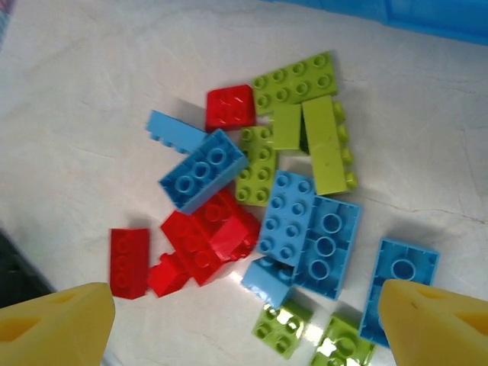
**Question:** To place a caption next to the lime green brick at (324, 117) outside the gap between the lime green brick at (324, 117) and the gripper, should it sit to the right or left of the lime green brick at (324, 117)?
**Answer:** Right.

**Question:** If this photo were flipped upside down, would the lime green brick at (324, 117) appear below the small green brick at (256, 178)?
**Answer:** Yes.

